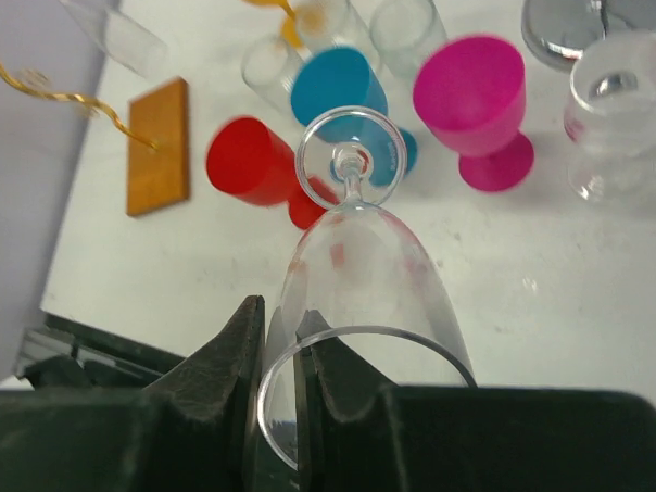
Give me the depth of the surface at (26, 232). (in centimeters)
Approximately 80.0 centimeters
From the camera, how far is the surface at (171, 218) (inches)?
Approximately 28.2 inches
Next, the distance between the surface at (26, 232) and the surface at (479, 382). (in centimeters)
Approximately 77.7 centimeters
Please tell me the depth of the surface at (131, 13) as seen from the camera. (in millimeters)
Approximately 878 millimeters
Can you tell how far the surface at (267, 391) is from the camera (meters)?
Approximately 0.114 meters
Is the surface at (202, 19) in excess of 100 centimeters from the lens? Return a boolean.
False
